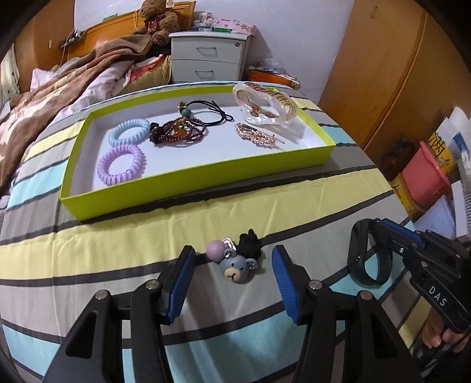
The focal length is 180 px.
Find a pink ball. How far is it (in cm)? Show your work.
Pixel: (215, 249)
Opposite edges: (212, 261), (218, 240)
Size in the image = √((218 - 212)² + (261 - 240)²) = 22 px
Real size ≈ 1.5 cm
Distance = focal length · real size / size in the image = 180 · 1.5 / 22 = 12.3 cm
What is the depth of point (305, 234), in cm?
14.5
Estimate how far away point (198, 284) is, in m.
0.11
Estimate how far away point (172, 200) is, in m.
0.14
